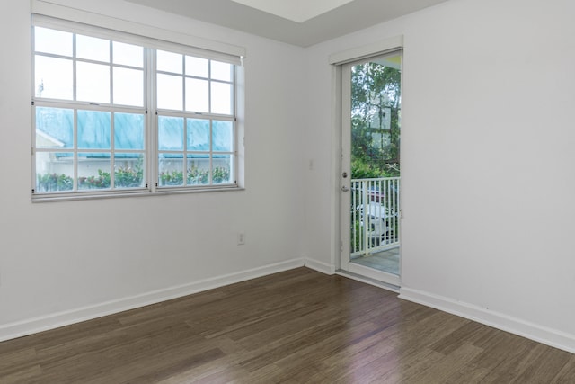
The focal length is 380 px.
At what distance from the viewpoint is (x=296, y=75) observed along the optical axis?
431 centimetres

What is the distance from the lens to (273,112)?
412 cm

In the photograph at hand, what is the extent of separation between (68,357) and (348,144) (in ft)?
10.2

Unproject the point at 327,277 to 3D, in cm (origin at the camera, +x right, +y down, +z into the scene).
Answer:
(43, 91, 408)

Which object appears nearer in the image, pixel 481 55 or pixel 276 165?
pixel 481 55

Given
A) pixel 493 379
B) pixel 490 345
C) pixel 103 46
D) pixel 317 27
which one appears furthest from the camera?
pixel 317 27

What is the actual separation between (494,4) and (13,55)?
343 cm

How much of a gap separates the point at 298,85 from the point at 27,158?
2.73 metres

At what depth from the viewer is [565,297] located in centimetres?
255

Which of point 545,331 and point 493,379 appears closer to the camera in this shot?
point 493,379

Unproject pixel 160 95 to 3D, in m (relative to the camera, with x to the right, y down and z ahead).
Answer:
(-1.12, -0.85, 3.39)

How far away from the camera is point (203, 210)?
3643 mm

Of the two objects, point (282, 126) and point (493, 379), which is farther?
point (282, 126)

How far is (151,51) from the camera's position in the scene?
3316 millimetres

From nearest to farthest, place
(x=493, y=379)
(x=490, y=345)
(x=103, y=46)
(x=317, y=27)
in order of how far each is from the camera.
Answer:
(x=493, y=379) < (x=490, y=345) < (x=103, y=46) < (x=317, y=27)

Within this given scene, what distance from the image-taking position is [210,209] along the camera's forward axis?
3.69m

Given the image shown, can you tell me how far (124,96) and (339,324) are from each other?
99.6 inches

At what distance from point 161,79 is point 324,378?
107 inches

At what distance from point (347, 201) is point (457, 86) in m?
1.66

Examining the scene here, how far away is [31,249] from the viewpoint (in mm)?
2762

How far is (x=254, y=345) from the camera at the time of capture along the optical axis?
257 centimetres

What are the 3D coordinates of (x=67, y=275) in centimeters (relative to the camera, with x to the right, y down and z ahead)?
(-167, 63, 291)

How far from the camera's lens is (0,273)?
2645 millimetres
